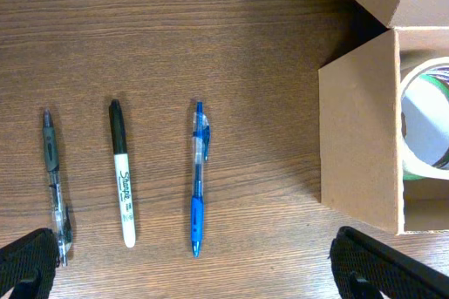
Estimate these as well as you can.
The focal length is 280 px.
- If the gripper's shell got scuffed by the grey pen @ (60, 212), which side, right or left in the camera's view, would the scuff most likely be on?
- Left.
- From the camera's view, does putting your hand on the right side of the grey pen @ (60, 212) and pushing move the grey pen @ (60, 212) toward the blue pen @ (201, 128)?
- No.
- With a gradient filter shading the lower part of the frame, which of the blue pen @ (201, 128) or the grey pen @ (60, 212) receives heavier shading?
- The grey pen.
